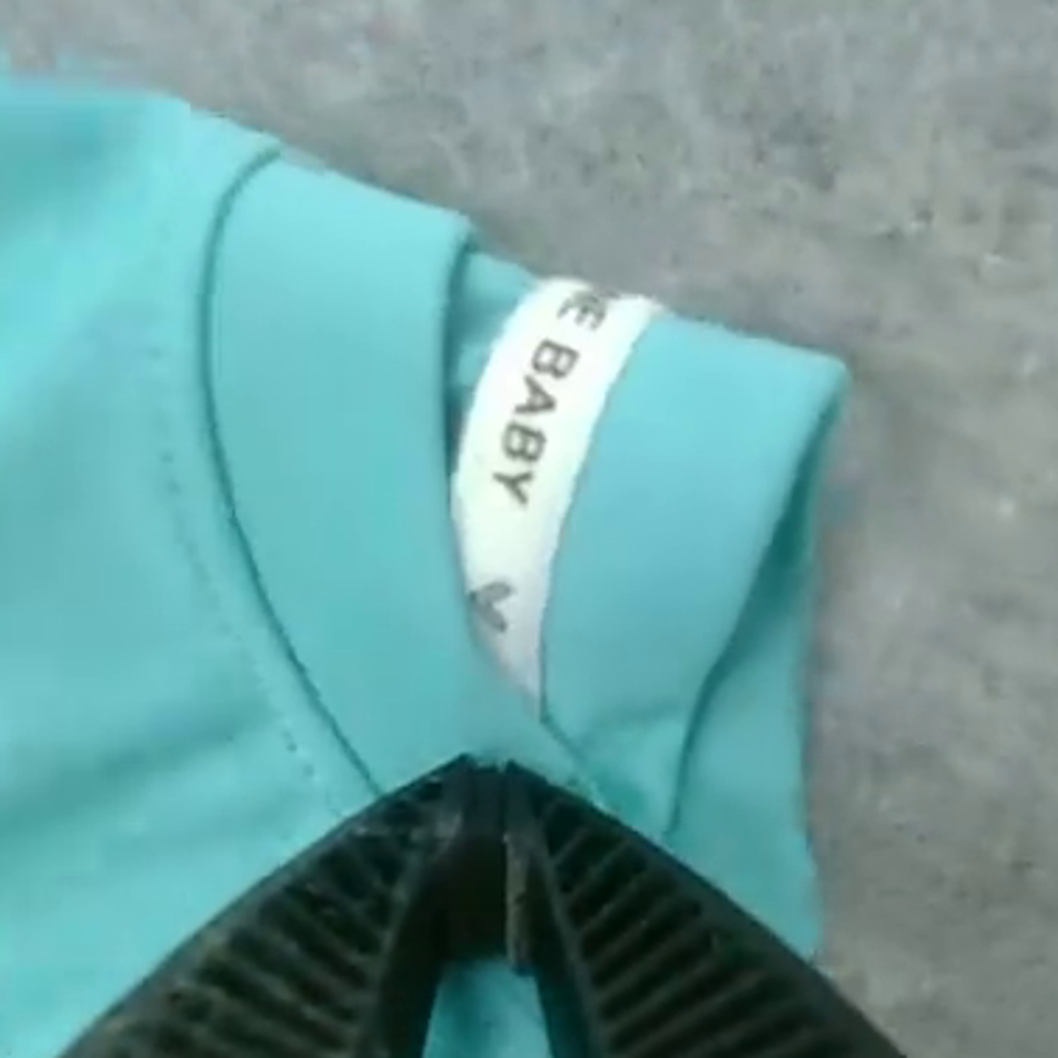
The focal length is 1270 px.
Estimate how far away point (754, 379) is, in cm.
11.4
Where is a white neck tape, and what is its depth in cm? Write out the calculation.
Pixel: (538, 460)
Opposite edges: (484, 628), (584, 287)
Apparent size = √((584 - 484)² + (628 - 287)²) = 355 px
Real size ≈ 3.3 cm
Distance = focal length × real size / apparent size = 1270 × 3.3 / 355 = 11.8 cm
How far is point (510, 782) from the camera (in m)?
0.120
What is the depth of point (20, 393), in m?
0.116
